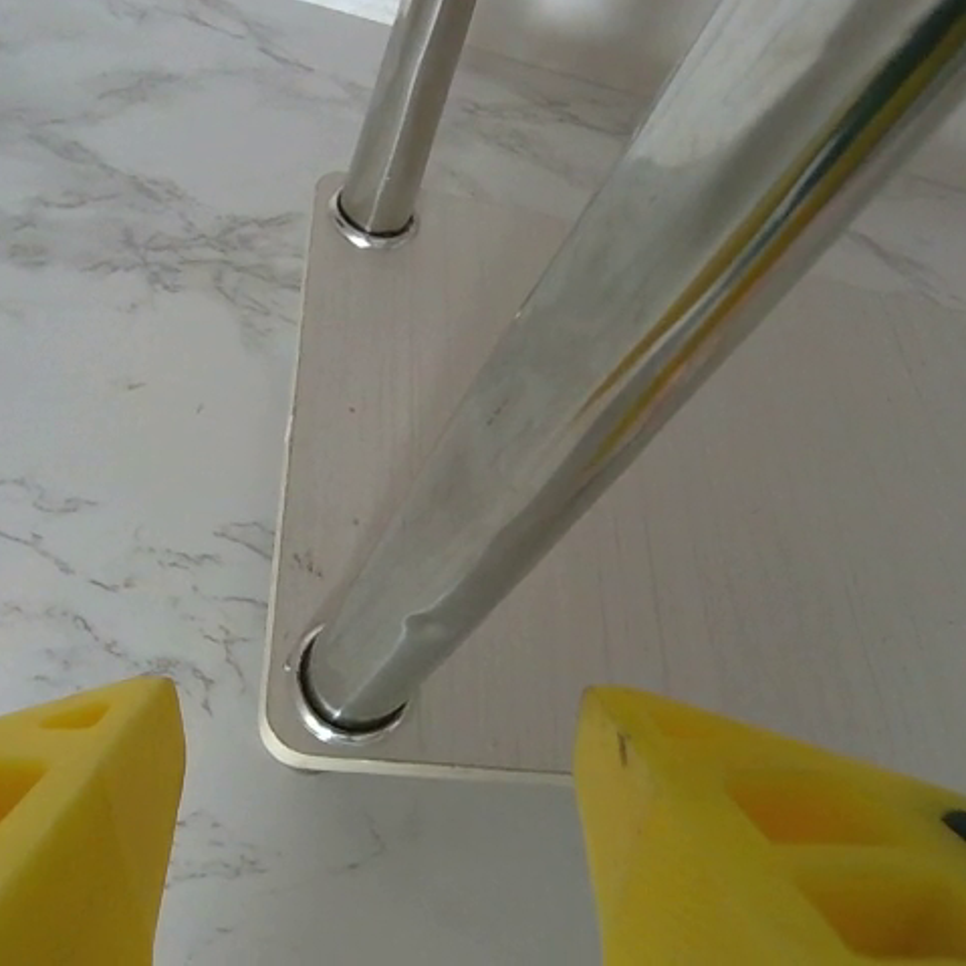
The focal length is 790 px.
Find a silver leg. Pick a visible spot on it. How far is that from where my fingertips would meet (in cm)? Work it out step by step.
Where the fingertips would meet: at (382, 724), depth ≈ 9.5 cm
Silver leg: at (801, 99), depth ≈ 4.9 cm
Ahead = object depth - fingertip depth = 4.9 - 9.5 = -4.6 cm
Right of the fingertips ≈ 2.6 cm
Down from the fingertips ≈ -5.4 cm
Total distance = √(ahead² + right² + down²) = √((-4.6)² + 2.6² + (-5.4)²) = 7.6 cm
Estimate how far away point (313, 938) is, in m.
0.219
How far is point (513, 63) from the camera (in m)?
0.457
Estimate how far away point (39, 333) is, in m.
0.293
